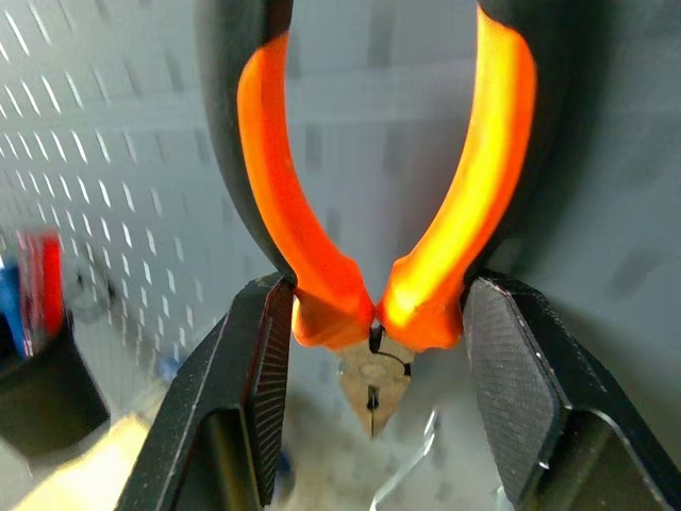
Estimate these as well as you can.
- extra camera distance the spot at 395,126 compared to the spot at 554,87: 28 mm
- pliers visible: Yes
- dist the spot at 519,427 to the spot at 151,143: 139 mm
